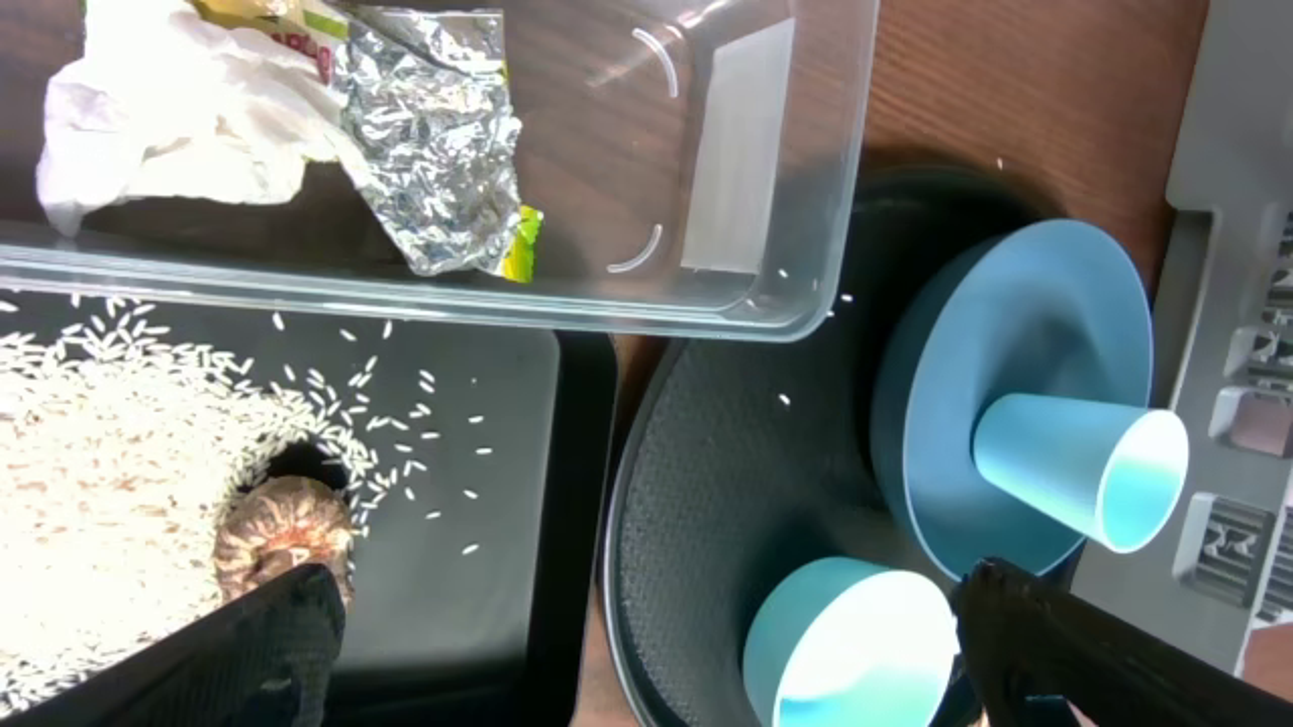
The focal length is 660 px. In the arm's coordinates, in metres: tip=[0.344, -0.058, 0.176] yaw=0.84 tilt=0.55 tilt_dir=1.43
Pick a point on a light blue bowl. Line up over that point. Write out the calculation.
Light blue bowl: at (1025, 322)
Spot straight below the gripper: (436, 381)
Offset right in the image ≈ 0.342 m
Offset up in the image ≈ 0.012 m
Image right, in the arm's axes = (cos(yaw), sin(yaw)) = (cos(0.84), sin(0.84)) = (0.667, 0.745)
Image up, in the arm's axes = (-sin(yaw), cos(yaw)) = (-0.745, 0.667)
Move = offset right * image right + offset up * image up = 0.342 * (0.667, 0.745) + 0.012 * (-0.745, 0.667) = (0.219, 0.263) m
New position = tip + move = (0.344, -0.058) + (0.219, 0.263) = (0.563, 0.205) m
Distance to move = sqrt(0.219^2 + 0.263^2) = 0.342 m
Already lined up (within 0.02 m)? 0.342 >= 0.02, so no
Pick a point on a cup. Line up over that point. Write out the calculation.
Cup: at (1087, 457)
Spot straight below the gripper: (436, 381)
Offset right in the image ≈ 0.298 m
Offset up in the image ≈ -0.047 m
Image right, in the arm's axes = (cos(yaw), sin(yaw)) = (cos(0.84), sin(0.84)) = (0.667, 0.745)
Image up, in the arm's axes = (-sin(yaw), cos(yaw)) = (-0.745, 0.667)
Move = offset right * image right + offset up * image up = 0.298 * (0.667, 0.745) + (-0.047) * (-0.745, 0.667) = (0.234, 0.191) m
New position = tip + move = (0.344, -0.058) + (0.234, 0.191) = (0.578, 0.133) m
Distance to move = sqrt(0.234^2 + 0.191^2) = 0.302 m
Already lined up (within 0.02 m)? 0.302 >= 0.02, so no
